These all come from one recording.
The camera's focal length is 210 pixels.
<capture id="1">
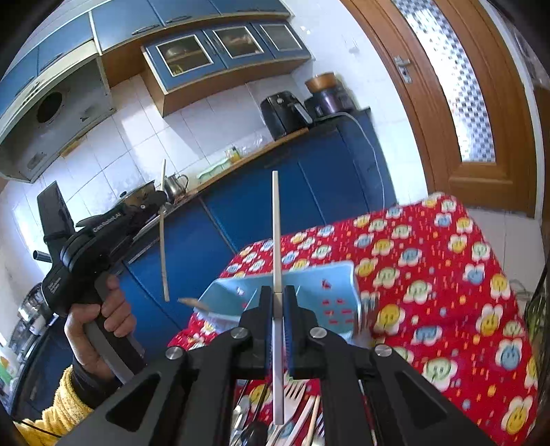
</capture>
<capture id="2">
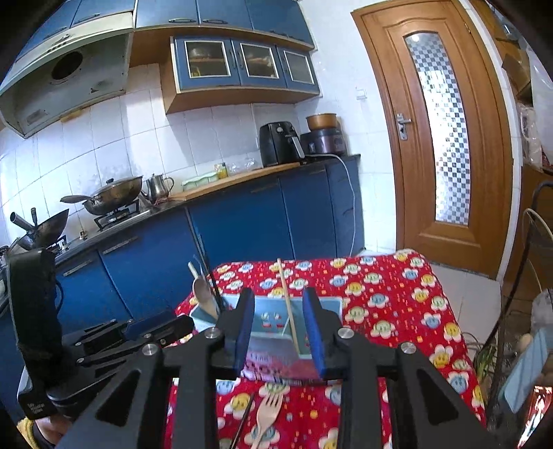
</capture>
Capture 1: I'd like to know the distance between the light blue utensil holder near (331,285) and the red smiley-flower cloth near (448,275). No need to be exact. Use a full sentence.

As the crow flies, the light blue utensil holder near (331,285) to the red smiley-flower cloth near (448,275) is 7 inches.

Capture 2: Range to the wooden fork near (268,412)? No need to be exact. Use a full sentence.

The picture puts the wooden fork near (268,412) at a depth of 8 inches.

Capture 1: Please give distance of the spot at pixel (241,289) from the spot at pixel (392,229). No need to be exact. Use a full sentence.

The distance from the spot at pixel (241,289) to the spot at pixel (392,229) is 11 inches.

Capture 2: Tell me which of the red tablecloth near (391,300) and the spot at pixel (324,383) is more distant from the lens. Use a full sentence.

Of the red tablecloth near (391,300) and the spot at pixel (324,383), the more distant from the viewpoint is the red tablecloth near (391,300).

